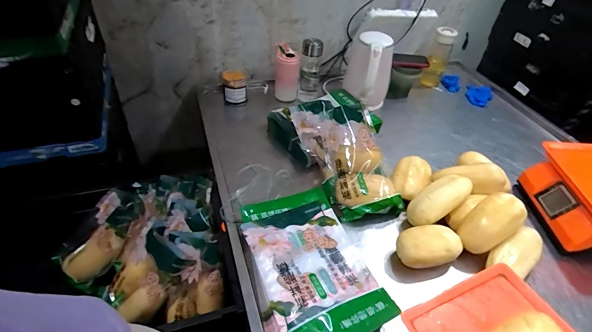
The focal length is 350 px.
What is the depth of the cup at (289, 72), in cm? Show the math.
Endpoints: (286, 44), (283, 102)
Real size ≈ 19.0 cm
Size in the image = √((286 - 283)² + (102 - 44)²) = 58 px
Depth = focal length × real size / size in the image = 350 × 19.0 / 58 = 114.7 cm
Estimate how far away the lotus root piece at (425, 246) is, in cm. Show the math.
Endpoints: (396, 251), (461, 242)
Real size ≈ 14.1 cm
Size in the image = √((461 - 396)² + (251 - 242)²) = 66 px
Depth = focal length × real size / size in the image = 350 × 14.1 / 66 = 74.8 cm
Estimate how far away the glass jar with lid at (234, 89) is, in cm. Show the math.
Endpoints: (234, 69), (234, 105)
Real size ≈ 11.5 cm
Size in the image = 105 - 69 = 36 px
Depth = focal length × real size / size in the image = 350 × 11.5 / 36 = 111.8 cm
